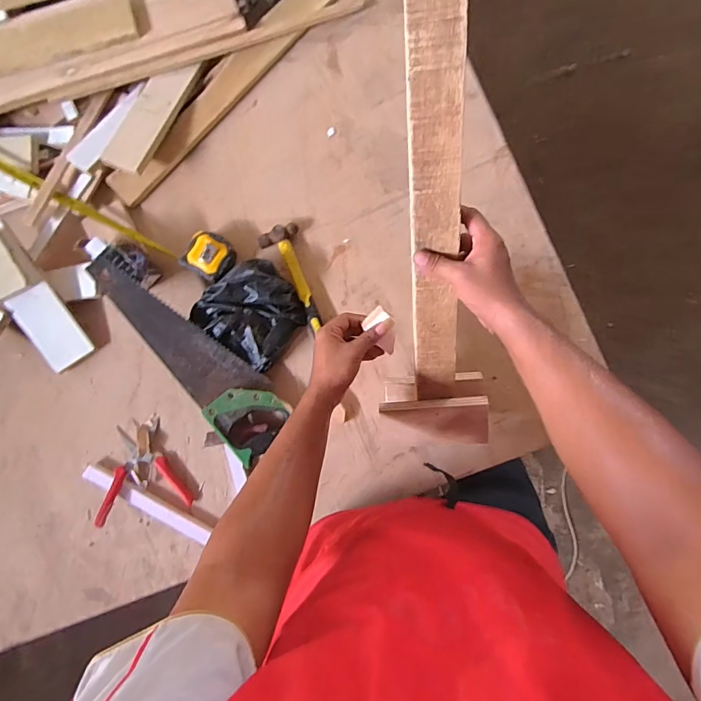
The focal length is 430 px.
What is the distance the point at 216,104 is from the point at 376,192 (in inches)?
13.60

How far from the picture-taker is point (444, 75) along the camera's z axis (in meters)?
0.396

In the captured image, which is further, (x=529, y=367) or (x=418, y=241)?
(x=418, y=241)

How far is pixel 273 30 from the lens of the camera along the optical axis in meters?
0.806

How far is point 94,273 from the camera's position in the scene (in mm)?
696

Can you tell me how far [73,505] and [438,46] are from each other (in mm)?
876

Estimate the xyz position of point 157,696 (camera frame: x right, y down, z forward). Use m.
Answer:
(-0.122, 0.218, 0.270)

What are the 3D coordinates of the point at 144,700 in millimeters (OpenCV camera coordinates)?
(-129, 219, 268)

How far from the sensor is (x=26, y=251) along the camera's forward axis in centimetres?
75.9

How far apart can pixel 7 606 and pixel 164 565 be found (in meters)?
0.286

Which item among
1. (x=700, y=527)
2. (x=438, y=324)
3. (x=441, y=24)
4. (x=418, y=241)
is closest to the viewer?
(x=700, y=527)

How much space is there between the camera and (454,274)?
48.1 centimetres

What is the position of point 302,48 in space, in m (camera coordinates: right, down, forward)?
(-0.091, -0.569, 0.807)

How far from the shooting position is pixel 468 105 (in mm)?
787

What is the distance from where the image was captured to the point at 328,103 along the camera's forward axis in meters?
0.796

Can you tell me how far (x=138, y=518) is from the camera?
0.745 m

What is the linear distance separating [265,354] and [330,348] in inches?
7.41

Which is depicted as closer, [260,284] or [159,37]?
[260,284]

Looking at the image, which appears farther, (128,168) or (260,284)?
(128,168)

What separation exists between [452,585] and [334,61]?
34.24 inches

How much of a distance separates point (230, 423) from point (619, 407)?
0.551m

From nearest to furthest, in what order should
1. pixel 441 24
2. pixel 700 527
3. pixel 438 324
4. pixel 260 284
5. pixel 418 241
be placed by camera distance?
pixel 700 527
pixel 441 24
pixel 418 241
pixel 438 324
pixel 260 284

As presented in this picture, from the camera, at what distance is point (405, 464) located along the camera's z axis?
2.369 feet
